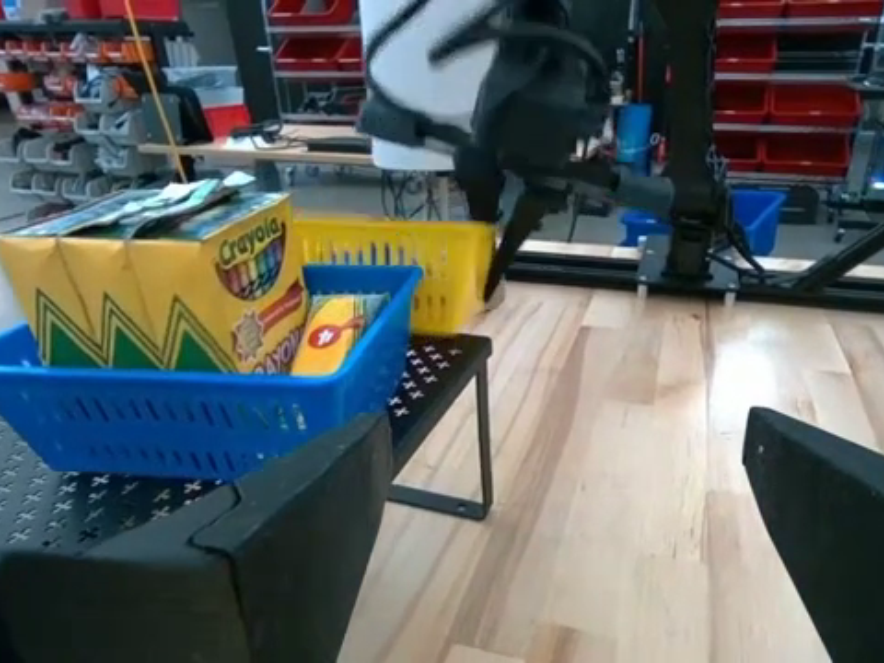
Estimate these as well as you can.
- displacement to the crayon boxes at (166, 260), fingertip origin, gripper axes
Report lengths in centimetres. Roughly is fine. Reply in plain English.
- Head 14 cm to the left, 1 cm up and 11 cm forward.
- Is the blue bin at (185, 376) on the left or right of the gripper as seen in the photo? Reply in plain English.
- Left for the blue bin at (185, 376).
- Tell me the distance from the camera to the blue bin at (185, 376). Report lengths in centimetres. Roughly is fine. Reply in plain English.
- Looks like 21 cm.
